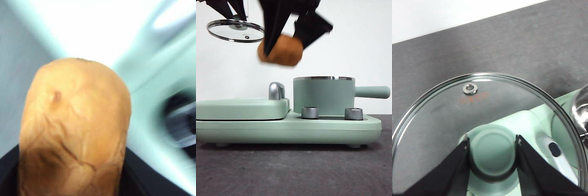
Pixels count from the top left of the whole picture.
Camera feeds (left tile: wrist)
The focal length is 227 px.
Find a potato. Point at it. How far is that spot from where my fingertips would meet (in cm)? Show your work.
Where the fingertips would meet: at (68, 145), depth ≈ 12.3 cm
Potato: at (75, 137), depth ≈ 8.4 cm
Forward = object depth - fingertip depth = 8.4 - 12.3 = -3.9 cm
Right of the fingertips ≈ 0.2 cm
Down from the fingertips ≈ -1.2 cm
Straight-line distance = sqrt(forward^2 + right^2 + down^2) = sqrt((-3.9)^2 + 0.2^2 + (-1.2)^2) = 4.1 cm
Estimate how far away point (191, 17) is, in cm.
17.9
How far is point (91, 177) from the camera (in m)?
0.083
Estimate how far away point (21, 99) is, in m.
0.292
